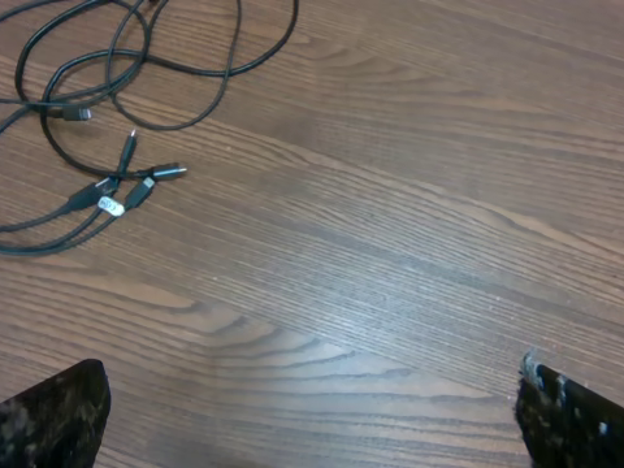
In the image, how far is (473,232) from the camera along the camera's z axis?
38.0 centimetres

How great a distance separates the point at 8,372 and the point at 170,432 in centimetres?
13.1

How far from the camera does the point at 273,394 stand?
12.90 inches

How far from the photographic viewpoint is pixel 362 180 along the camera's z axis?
387 mm

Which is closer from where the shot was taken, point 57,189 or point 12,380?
point 12,380

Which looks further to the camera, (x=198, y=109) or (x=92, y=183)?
(x=198, y=109)

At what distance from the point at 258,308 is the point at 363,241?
0.352ft

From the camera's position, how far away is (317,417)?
1.067ft

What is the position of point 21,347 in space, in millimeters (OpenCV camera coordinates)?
(-223, 87, 324)

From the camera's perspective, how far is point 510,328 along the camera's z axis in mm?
356

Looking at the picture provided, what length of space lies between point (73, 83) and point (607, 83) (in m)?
0.540

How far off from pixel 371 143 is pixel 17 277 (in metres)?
0.322

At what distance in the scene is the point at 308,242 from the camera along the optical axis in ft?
1.200

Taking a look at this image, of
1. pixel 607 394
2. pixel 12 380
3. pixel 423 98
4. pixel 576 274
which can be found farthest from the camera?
pixel 423 98

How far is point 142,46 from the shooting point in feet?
1.353

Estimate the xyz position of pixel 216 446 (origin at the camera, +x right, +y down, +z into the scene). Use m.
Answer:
(-0.071, 0.159, 0.314)

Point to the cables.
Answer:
[74, 113]

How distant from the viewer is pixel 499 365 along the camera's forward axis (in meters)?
0.346
